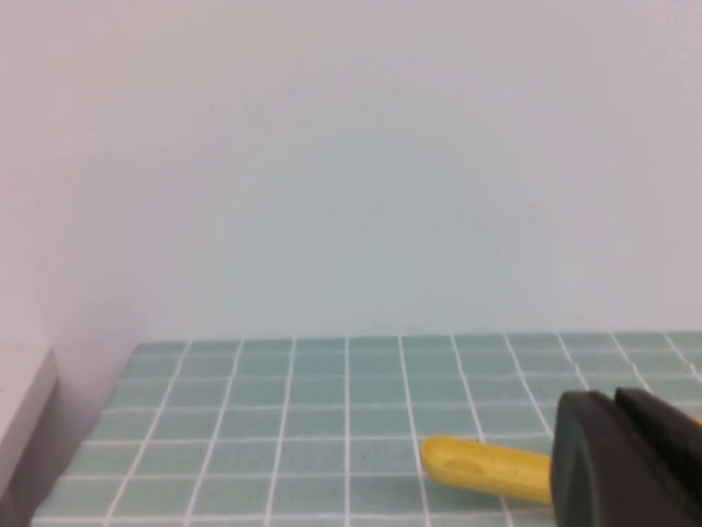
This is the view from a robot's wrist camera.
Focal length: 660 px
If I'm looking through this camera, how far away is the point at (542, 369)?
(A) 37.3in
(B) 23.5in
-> (B)
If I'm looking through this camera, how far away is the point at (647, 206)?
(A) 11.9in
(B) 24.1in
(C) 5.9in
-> (B)
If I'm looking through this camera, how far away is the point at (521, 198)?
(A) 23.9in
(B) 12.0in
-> (A)
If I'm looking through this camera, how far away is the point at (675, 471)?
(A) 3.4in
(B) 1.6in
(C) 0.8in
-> (A)
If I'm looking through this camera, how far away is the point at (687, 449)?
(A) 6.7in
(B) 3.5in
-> (B)
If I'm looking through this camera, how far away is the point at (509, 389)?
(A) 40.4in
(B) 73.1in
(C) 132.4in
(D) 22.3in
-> (D)
